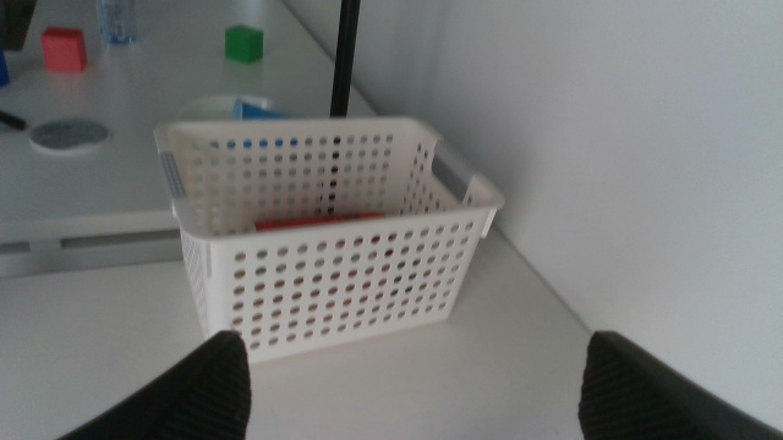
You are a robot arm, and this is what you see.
The depth at the black pole is 56.9 cm.
The green block at x=244, y=43 is at a depth of 100.1 cm.
As for the red block at x=64, y=48 and the round dark disc, the farther away is the red block.
